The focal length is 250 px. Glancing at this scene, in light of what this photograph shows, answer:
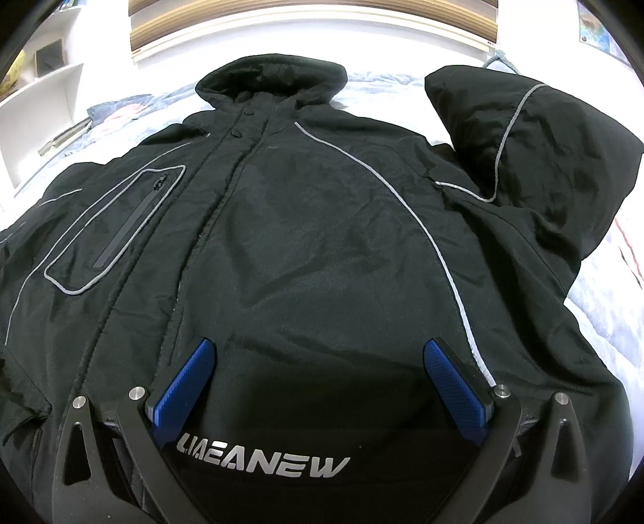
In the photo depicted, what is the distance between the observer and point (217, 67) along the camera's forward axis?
60.1 cm

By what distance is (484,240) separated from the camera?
129mm

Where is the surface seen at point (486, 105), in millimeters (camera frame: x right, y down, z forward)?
(130, -128, 131)

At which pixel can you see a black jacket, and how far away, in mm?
[305, 226], 148 mm

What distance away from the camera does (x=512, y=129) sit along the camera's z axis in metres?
0.115

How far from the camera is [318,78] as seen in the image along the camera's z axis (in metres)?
0.322

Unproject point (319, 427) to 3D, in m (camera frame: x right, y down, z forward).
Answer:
(-0.001, 0.058, 0.078)

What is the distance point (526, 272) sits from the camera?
97 mm

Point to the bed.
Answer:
(604, 323)

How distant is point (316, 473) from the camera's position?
0.062 m

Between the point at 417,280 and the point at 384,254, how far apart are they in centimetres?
2.3

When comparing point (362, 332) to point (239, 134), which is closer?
point (362, 332)

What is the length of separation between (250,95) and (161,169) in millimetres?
275

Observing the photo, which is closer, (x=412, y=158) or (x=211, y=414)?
(x=211, y=414)

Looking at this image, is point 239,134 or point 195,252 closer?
point 195,252

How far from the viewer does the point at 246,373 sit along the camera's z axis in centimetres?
9.0

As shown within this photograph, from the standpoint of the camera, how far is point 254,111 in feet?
0.952

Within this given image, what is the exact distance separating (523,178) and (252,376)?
0.194 meters

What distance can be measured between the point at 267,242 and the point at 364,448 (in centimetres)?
11.5
